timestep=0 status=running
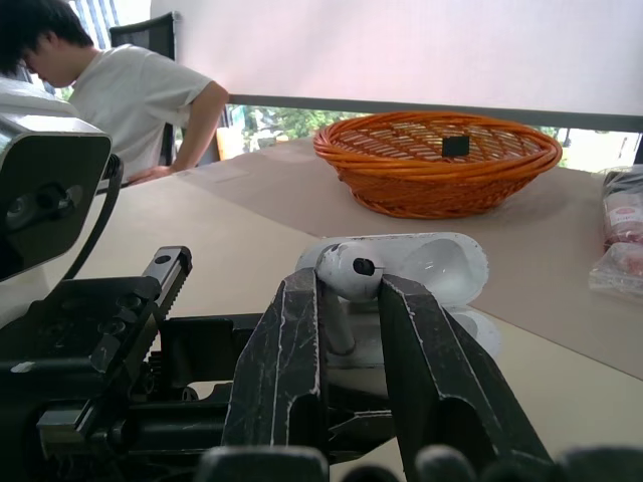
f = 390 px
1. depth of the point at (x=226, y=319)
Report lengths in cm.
13.3 cm
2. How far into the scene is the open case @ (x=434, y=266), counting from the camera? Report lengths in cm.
10.8 cm
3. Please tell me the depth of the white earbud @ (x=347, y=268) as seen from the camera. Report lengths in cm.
9.6 cm
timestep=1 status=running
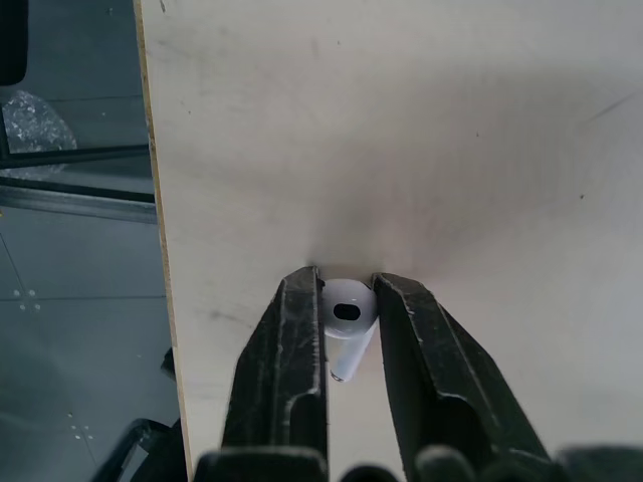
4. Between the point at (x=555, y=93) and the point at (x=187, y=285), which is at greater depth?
the point at (x=187, y=285)
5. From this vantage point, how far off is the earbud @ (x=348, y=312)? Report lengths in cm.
9.5 cm
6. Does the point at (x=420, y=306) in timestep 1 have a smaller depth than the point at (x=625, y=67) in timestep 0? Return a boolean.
true
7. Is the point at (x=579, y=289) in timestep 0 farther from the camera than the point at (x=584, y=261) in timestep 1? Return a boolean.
true
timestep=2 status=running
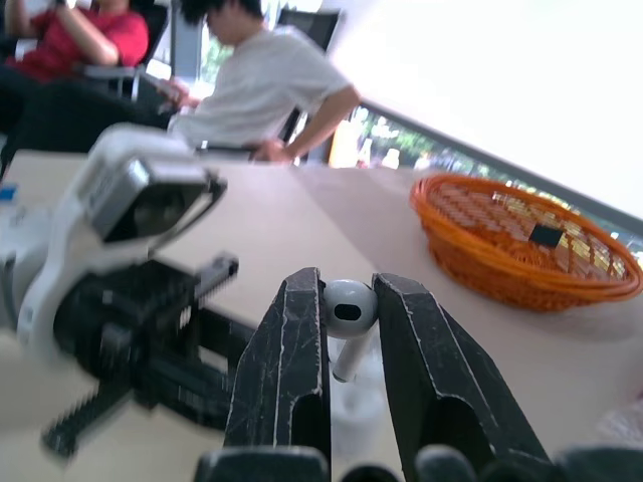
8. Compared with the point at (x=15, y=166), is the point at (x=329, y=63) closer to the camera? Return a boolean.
false
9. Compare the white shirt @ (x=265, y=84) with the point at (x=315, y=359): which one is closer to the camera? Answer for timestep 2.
the point at (x=315, y=359)
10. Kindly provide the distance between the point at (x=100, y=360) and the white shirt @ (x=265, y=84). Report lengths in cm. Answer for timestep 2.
119.0 cm
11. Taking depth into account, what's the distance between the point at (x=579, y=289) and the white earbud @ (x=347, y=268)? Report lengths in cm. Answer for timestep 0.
26.4 cm
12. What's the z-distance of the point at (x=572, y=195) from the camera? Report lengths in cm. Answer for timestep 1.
8.8 cm
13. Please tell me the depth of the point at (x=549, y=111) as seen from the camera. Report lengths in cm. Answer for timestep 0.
69.5 cm
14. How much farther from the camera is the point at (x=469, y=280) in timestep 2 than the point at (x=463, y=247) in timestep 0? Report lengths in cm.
32.3 cm
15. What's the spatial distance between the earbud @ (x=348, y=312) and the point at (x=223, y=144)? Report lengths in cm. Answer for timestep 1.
4.9 cm
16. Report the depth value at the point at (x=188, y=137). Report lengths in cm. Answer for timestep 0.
114.3 cm
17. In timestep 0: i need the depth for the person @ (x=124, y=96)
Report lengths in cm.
108.3 cm
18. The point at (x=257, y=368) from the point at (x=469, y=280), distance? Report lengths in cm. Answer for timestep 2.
40.3 cm
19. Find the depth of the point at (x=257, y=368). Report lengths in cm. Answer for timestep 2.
6.3 cm
